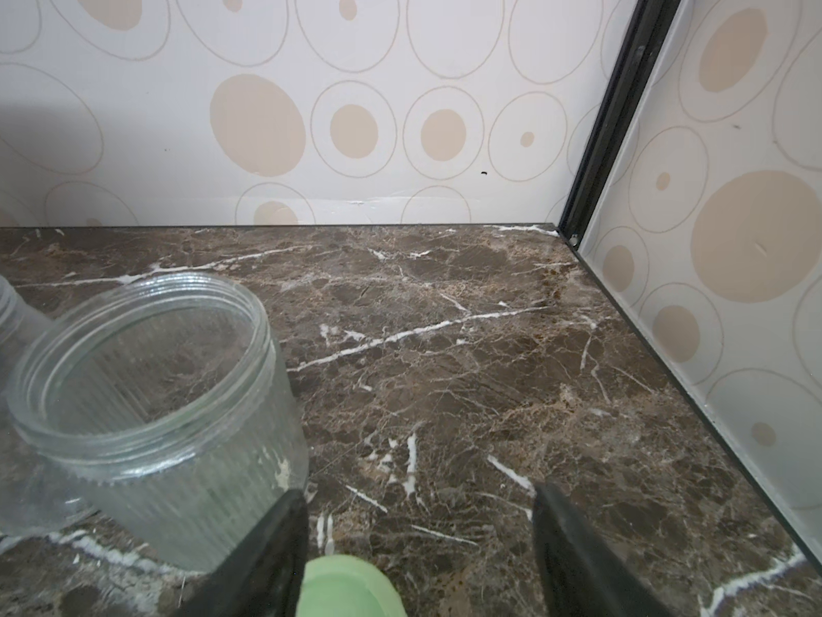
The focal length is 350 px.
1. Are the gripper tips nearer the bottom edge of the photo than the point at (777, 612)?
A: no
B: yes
A
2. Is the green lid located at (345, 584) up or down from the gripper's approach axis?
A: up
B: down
B
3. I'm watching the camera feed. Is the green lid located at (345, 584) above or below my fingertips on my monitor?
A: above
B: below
B
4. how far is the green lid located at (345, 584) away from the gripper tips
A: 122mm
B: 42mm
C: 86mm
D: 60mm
A
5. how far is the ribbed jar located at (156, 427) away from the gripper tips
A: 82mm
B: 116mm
A
